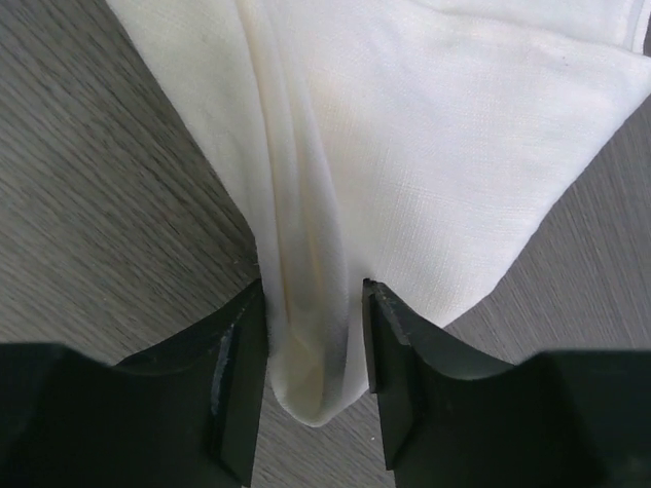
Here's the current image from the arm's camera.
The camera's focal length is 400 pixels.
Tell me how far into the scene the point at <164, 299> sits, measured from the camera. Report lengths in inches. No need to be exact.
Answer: 6 in
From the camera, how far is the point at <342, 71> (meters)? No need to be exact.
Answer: 0.14 m
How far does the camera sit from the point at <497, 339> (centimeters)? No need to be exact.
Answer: 22 cm
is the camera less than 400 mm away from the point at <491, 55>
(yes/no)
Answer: yes
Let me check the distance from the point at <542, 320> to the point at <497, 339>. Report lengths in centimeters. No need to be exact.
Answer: 4 cm
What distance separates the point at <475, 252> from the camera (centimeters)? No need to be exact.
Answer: 16 cm
